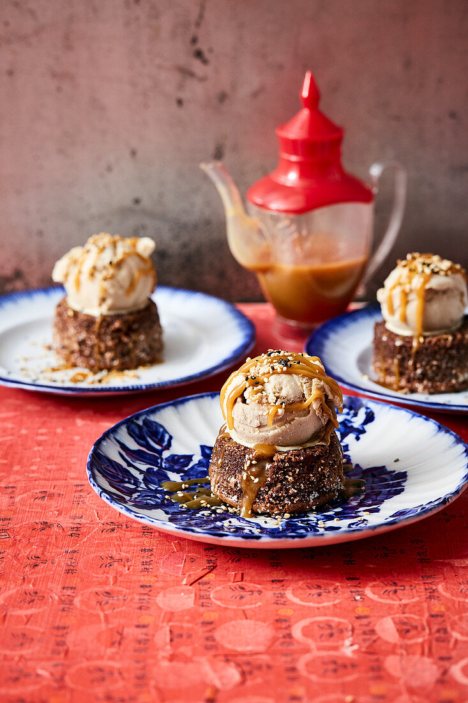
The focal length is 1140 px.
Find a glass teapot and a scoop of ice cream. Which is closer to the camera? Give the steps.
Glass teapot: at (308, 220), depth ≈ 86.1 cm
Scoop of ice cream: at (279, 400), depth ≈ 62.7 cm
Depths: 62.7 < 86.1
Answer: scoop of ice cream
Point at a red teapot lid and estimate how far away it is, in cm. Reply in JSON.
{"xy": [308, 163], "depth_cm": 86.2}
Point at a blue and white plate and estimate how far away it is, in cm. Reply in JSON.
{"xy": [368, 443], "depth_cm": 68.8}
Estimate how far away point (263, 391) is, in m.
0.63
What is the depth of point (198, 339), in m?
0.87
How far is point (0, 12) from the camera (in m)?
0.93
